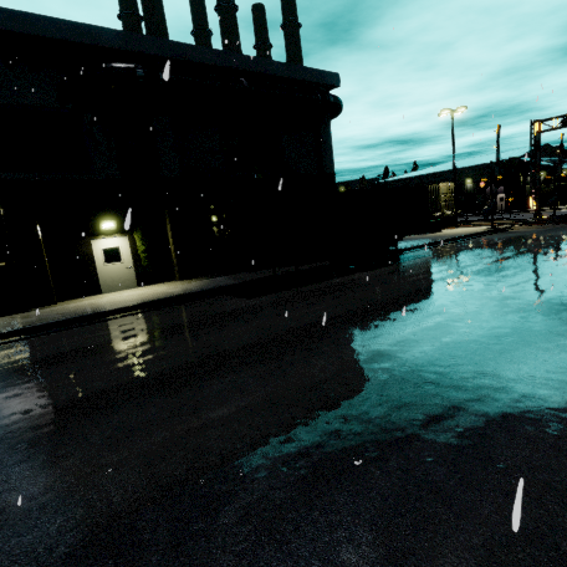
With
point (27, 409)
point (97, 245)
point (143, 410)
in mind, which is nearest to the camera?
point (143, 410)

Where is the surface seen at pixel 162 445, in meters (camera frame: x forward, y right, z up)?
(5.21, -1.52, -2.08)

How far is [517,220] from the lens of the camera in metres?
34.4

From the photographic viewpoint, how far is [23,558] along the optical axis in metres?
3.67

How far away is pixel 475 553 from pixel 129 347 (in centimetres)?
893

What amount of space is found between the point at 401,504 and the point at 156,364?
20.4ft

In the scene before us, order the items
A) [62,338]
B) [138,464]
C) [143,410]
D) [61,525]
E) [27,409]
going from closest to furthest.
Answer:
[61,525] → [138,464] → [143,410] → [27,409] → [62,338]

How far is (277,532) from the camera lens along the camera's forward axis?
11.2 ft

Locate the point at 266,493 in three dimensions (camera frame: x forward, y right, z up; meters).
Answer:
(3.96, -0.15, -2.10)

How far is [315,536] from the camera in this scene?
3.30m

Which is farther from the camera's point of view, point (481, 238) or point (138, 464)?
point (481, 238)

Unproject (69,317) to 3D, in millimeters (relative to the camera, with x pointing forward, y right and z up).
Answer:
(13636, -6829, -1145)

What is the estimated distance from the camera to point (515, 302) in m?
9.43

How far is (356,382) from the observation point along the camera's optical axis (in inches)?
244

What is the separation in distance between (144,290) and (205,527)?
1561 centimetres

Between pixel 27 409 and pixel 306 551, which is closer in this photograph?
pixel 306 551

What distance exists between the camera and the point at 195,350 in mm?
9158

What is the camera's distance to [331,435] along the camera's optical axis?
4796 mm

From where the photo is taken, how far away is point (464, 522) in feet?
10.3

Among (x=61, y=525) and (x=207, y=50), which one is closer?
(x=61, y=525)

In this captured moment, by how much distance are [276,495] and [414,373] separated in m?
3.24

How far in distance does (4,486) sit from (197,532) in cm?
272

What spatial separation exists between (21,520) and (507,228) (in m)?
33.6
